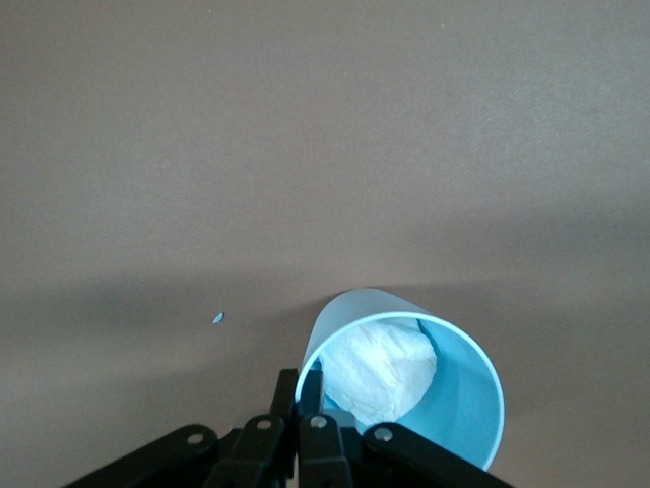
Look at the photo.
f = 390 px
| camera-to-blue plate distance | not found |
| real distance the point at column 65, row 45 to the crumpled white paper located at column 381, row 371 | 24.0 centimetres |
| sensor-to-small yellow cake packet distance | not in this picture |
